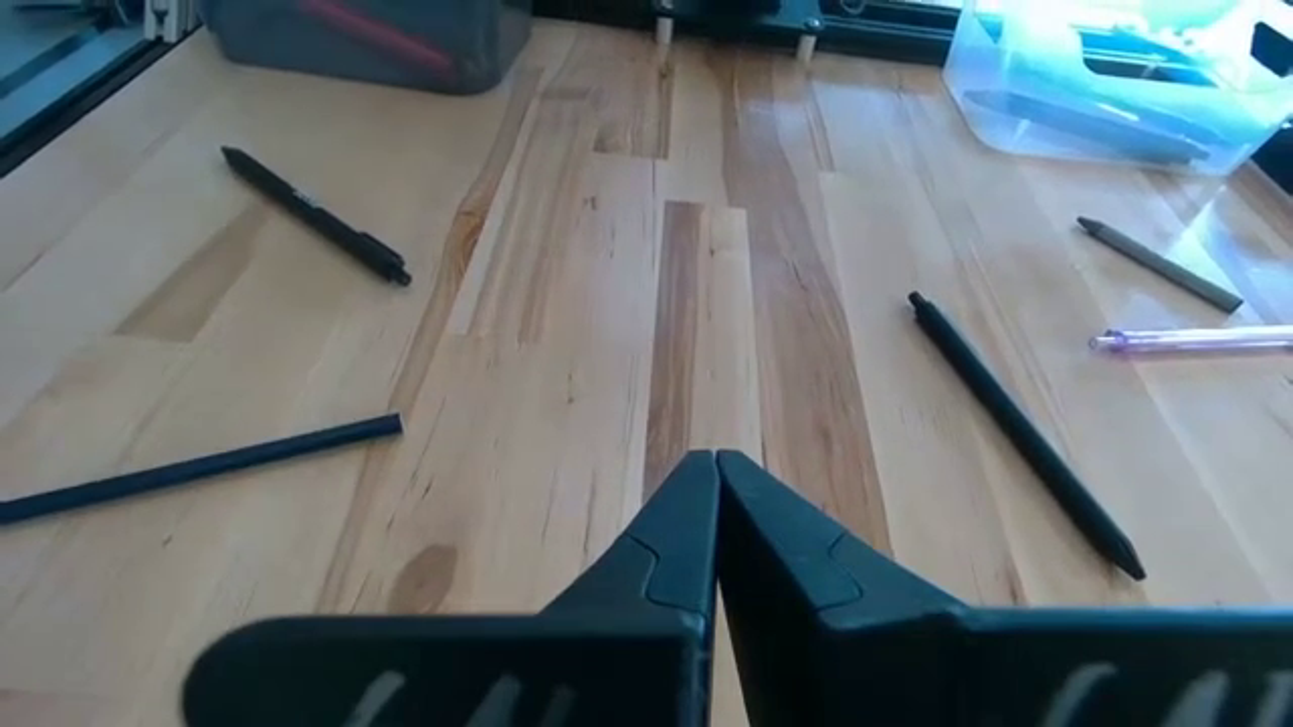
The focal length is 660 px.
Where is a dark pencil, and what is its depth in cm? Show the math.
Pixel: (1087, 515)
Endpoints: (909, 298), (1140, 579)
Size in the image = sqrt((1140 - 909)**2 + (579 - 298)**2) = 364 px
Physical size ~ 14.4 cm
Depth = focal length * physical size / size in the image = 660 * 14.4 / 364 = 26.1 cm
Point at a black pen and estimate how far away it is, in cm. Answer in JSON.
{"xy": [366, 249], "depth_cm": 29.1}
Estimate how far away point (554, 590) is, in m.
0.205
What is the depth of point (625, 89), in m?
0.430
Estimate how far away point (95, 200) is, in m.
0.303
